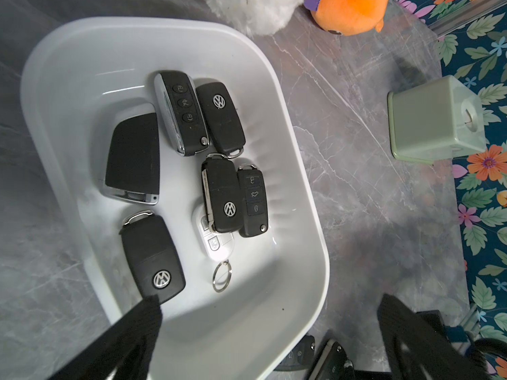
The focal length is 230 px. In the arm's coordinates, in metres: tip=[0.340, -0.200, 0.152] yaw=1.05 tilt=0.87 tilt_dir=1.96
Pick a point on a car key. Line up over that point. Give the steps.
Car key: at (218, 108)
Going straight down, the gripper lands at: (186, 261)
Offset right in the picture ~ 0.014 m
Offset up in the picture ~ 0.132 m
Picture right, in the arm's axes = (cos(yaw), sin(yaw)) = (cos(1.05), sin(1.05)) = (0.498, 0.867)
Picture up, in the arm's axes = (-sin(yaw), cos(yaw)) = (-0.867, 0.498)
Move = offset right * picture right + offset up * picture up = 0.014 * (0.498, 0.867) + 0.132 * (-0.867, 0.498) = (-0.107, 0.078) m
New position = tip + move = (0.340, -0.200) + (-0.107, 0.078) = (0.233, -0.122) m
Length of the move = sqrt((-0.107)**2 + 0.078**2) = 0.132 m
Already lined up (within 0.02 m)? 0.132 >= 0.02, so no
